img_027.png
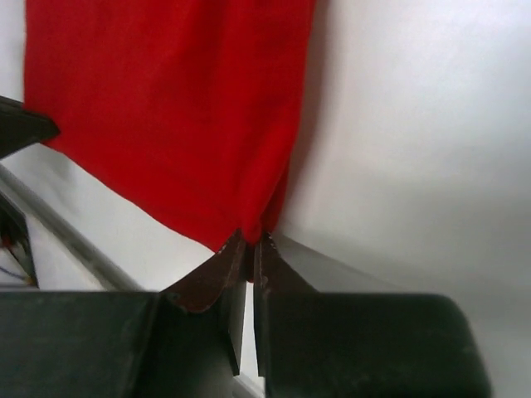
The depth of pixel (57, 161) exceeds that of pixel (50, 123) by 2 inches.
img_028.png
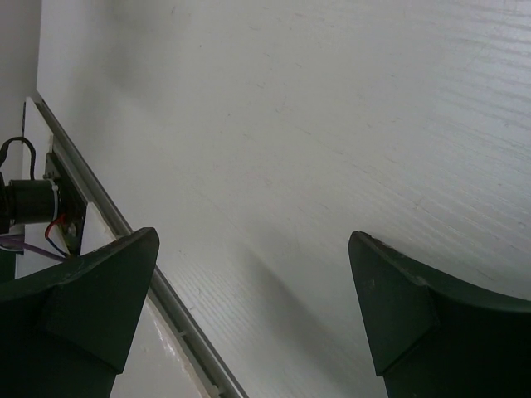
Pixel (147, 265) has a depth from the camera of 6 inches.
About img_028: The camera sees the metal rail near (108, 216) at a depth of 15 inches.
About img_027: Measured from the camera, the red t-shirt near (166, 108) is 6 inches away.
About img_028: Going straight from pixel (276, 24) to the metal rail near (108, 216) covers 12 inches.
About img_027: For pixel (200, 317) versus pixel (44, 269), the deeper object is pixel (44, 269).
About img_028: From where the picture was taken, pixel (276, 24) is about 7 inches away.
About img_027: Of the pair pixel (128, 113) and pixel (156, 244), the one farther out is pixel (156, 244).
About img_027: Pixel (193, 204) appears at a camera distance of 7 inches.
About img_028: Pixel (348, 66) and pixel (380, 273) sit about 4 inches from each other.
